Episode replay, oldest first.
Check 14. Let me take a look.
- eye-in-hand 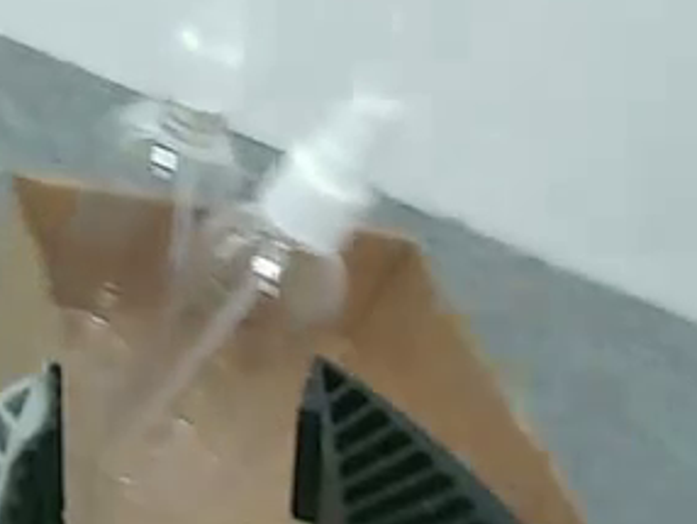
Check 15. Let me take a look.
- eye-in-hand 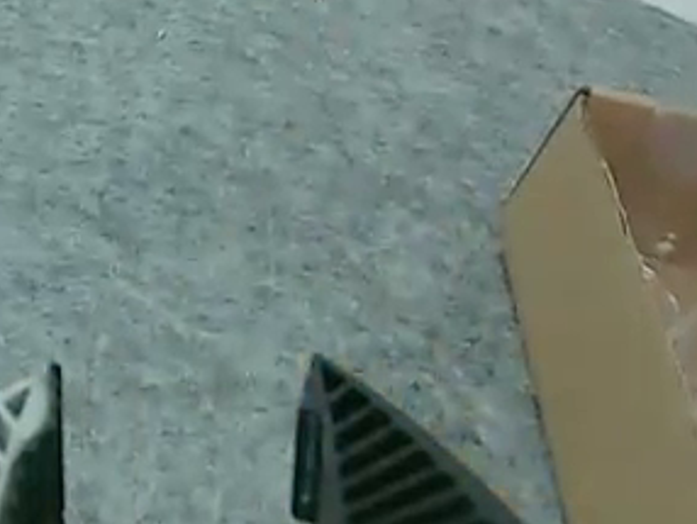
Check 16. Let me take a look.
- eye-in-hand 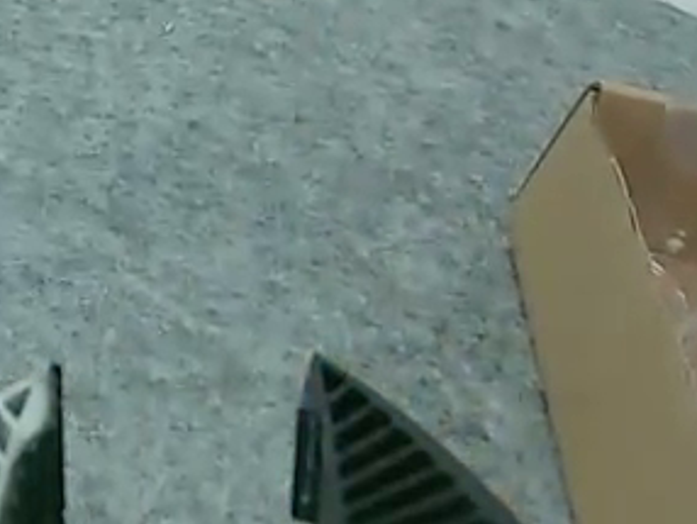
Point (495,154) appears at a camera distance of 43.8cm.
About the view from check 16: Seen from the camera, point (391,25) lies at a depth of 46.7cm.
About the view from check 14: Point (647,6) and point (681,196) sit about 12.9cm from each other.
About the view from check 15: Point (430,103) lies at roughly 44.7cm from the camera.
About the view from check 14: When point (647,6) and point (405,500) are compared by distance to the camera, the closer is point (405,500).
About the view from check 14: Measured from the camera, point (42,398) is 12.7cm away.
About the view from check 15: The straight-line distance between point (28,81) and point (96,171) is 4.5cm.
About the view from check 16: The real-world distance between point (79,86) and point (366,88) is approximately 11.9cm.
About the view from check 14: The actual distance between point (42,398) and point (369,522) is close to 4.5cm.
